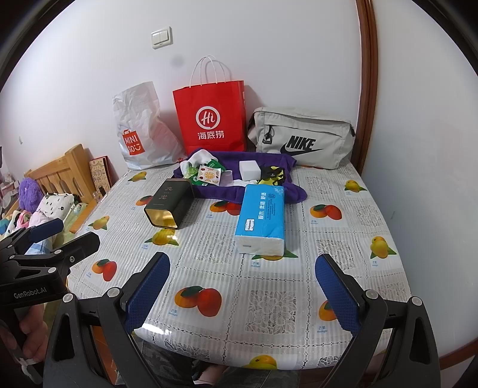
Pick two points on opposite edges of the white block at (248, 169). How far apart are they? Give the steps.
True size ≈ 5.8 cm
Edges: (239, 170), (260, 169)
Size in the image = √((260 - 239)² + (170 - 169)²) = 21 px
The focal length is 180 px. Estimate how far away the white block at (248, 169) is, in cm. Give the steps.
Depth = focal length · true size / size in the image = 180 · 5.8 / 21 = 49.7 cm
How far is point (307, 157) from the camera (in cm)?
56.5
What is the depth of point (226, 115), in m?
0.565
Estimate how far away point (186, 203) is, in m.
0.440
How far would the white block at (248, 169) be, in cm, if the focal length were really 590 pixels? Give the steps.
Depth = focal length · true size / size in the image = 590 · 5.8 / 21 = 163.0 cm
